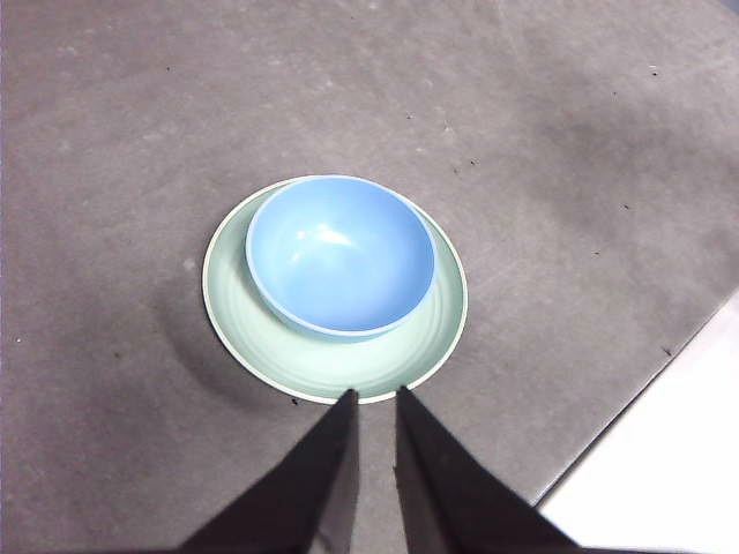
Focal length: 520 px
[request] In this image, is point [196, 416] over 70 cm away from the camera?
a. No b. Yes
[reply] a. No
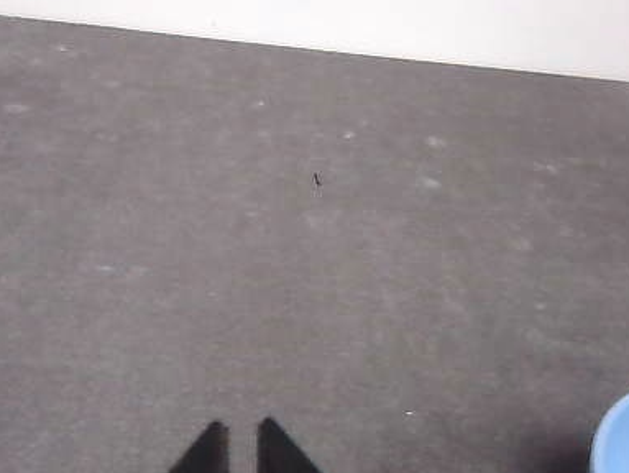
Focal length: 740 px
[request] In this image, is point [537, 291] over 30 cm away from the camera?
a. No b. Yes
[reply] b. Yes
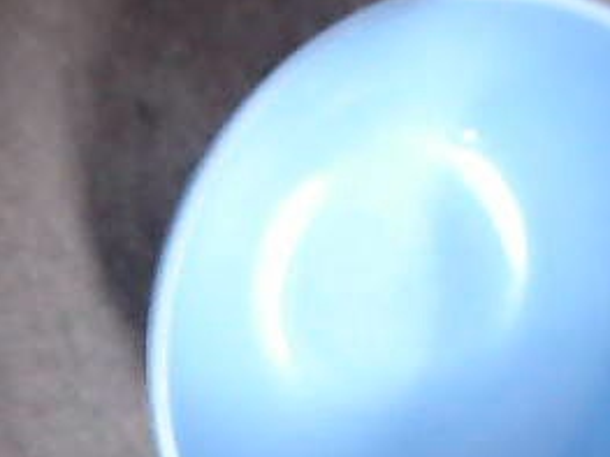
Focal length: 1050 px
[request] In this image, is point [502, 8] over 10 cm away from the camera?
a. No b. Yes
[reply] b. Yes
